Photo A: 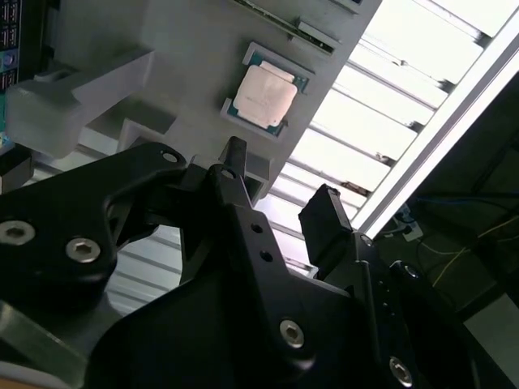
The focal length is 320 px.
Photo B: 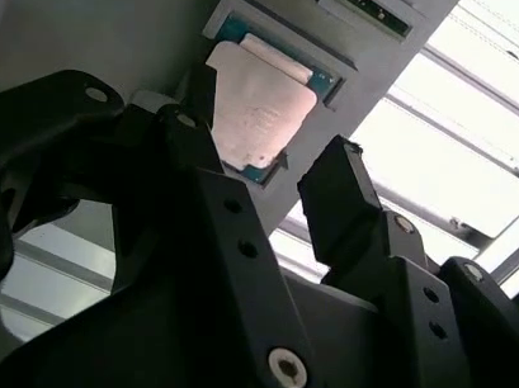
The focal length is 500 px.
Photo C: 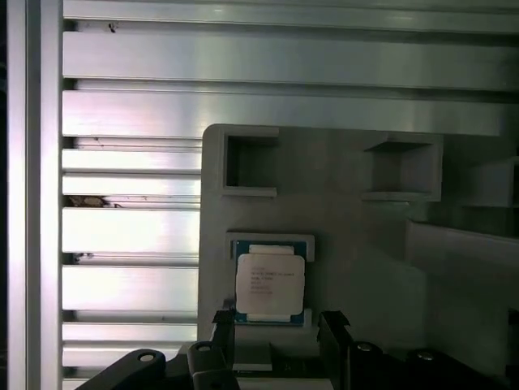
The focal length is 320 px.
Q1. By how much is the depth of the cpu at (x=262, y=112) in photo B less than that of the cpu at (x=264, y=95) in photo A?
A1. 7.3cm.

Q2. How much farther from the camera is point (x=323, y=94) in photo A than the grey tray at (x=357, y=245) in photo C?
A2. 5.2cm.

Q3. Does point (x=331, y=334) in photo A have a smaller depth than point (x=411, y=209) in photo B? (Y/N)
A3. Y.

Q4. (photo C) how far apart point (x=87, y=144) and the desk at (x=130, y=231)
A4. 6.8cm.

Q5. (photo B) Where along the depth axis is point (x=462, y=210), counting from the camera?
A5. 24.1cm.

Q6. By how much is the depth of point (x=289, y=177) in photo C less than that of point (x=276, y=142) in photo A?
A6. 8.0cm.

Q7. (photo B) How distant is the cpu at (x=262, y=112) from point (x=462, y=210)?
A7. 11.6cm.

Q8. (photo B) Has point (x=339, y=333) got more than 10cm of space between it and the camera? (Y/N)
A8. N.

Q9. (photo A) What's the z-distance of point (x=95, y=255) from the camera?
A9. 6.4cm.

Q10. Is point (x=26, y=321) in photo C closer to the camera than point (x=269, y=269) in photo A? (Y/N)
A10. N.

